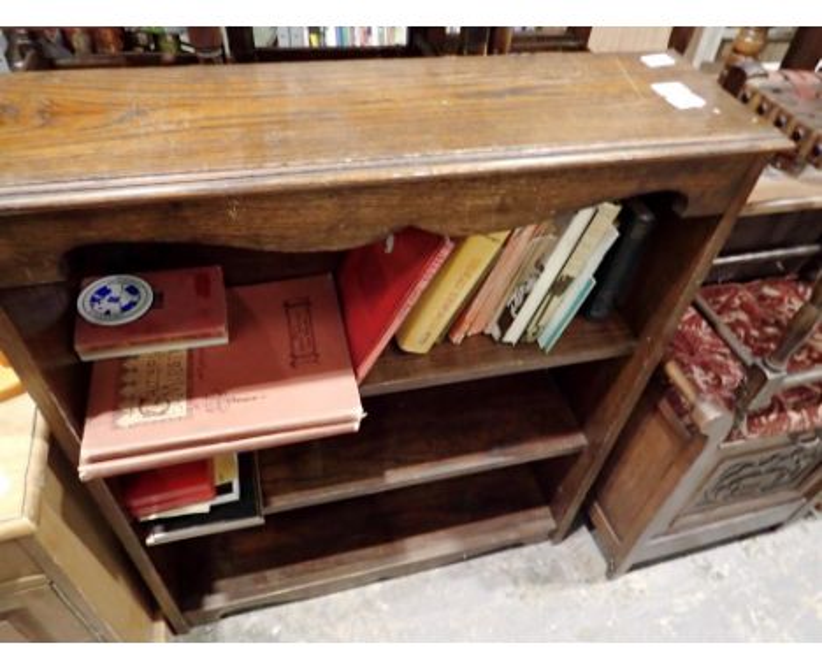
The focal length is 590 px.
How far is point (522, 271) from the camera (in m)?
0.908
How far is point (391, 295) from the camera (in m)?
0.881
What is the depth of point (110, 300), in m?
0.853
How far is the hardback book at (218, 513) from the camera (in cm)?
100.9
